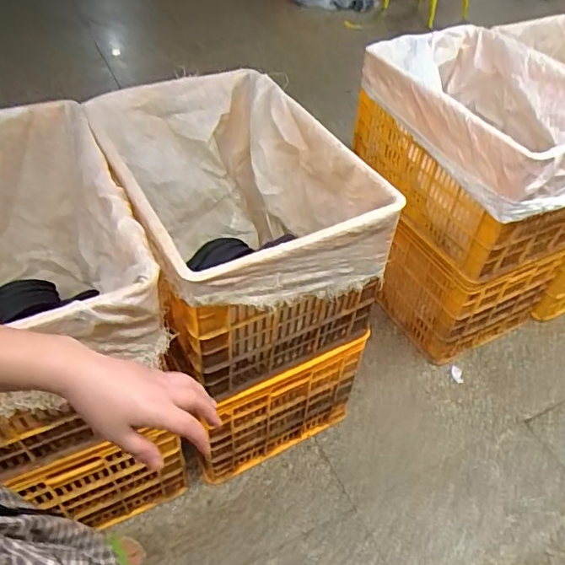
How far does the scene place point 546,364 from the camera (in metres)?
1.764

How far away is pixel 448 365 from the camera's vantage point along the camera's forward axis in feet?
5.723

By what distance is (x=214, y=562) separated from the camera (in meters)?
1.279

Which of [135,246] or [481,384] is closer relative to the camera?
[135,246]

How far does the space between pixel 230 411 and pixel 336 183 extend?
58.3 cm

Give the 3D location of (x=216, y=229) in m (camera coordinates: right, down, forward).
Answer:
(-0.183, -0.145, 1.410)

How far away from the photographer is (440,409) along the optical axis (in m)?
1.631

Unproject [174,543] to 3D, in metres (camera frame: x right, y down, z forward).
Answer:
(-0.278, 0.670, 1.312)

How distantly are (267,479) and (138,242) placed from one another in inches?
33.63

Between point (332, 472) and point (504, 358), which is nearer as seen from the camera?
point (332, 472)

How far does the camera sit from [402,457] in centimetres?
150.6

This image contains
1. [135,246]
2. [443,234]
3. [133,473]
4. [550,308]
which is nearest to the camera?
[135,246]

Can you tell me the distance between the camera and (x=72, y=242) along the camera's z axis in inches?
51.65

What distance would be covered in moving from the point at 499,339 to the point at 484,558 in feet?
2.497

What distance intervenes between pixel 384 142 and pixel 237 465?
111.8 centimetres

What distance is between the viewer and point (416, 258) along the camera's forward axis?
1.658 metres

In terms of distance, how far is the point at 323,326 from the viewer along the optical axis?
116.3 cm

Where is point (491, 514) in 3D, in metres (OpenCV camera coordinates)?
(0.567, 0.631, 1.388)

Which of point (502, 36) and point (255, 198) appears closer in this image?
point (255, 198)

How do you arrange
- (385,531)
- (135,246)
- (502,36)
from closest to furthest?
(135,246), (385,531), (502,36)

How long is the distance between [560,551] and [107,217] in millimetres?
1388

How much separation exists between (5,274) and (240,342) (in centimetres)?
77.8

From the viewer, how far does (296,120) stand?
1.235 metres
